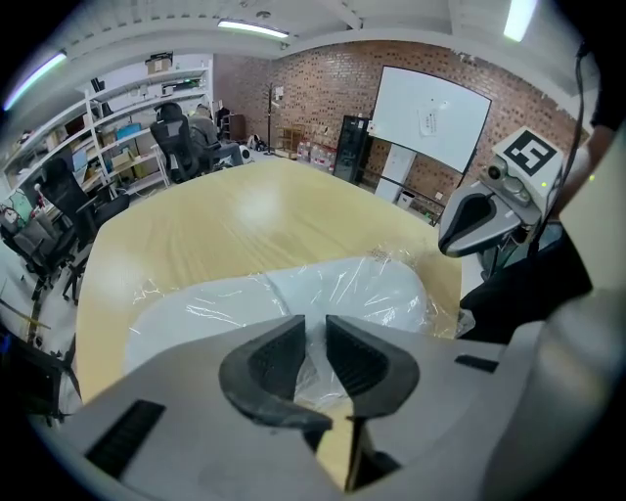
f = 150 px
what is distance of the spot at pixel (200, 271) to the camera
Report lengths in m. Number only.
0.147
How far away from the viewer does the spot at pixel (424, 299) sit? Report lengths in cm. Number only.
14.2
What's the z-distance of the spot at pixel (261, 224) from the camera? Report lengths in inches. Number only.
8.5
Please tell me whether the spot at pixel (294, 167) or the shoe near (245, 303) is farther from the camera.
spot at pixel (294, 167)
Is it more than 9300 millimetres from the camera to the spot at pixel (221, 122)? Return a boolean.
false
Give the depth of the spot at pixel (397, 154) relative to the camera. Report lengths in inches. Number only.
63.1
